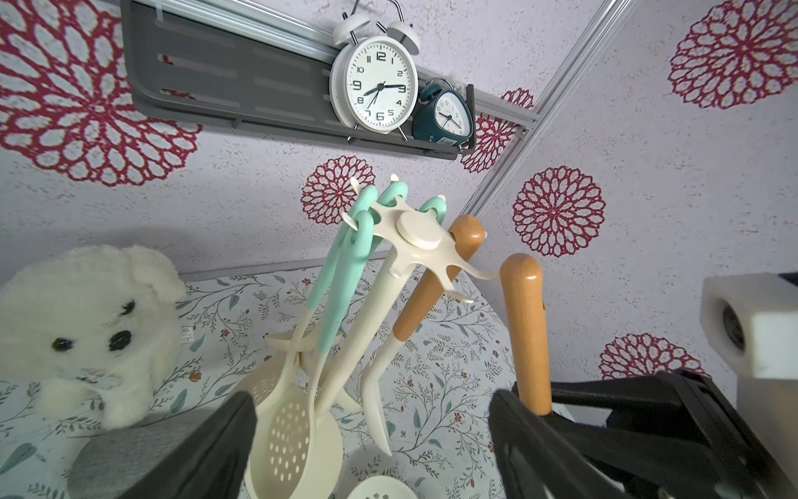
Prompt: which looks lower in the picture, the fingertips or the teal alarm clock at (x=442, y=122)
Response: In the picture, the fingertips appear lower than the teal alarm clock at (x=442, y=122).

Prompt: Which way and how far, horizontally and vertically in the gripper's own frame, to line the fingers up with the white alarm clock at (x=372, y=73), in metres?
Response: The gripper should go 0.008 metres to the left and 0.111 metres up.

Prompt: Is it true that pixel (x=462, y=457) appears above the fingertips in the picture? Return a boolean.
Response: False.

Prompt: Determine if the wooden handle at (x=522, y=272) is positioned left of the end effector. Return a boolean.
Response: false

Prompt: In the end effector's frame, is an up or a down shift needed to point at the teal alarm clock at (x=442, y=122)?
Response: For pointing at the teal alarm clock at (x=442, y=122), the required vertical shift in gripper coordinates is up.

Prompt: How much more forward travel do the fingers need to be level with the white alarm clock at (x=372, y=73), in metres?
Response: It's 0.330 metres.

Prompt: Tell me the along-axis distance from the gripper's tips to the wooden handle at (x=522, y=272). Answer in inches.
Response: 2.0 inches from the fingertips.

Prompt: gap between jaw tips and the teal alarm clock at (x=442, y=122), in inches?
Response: That's about 16.8 inches.

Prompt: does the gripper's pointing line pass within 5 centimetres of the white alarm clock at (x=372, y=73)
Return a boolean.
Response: false

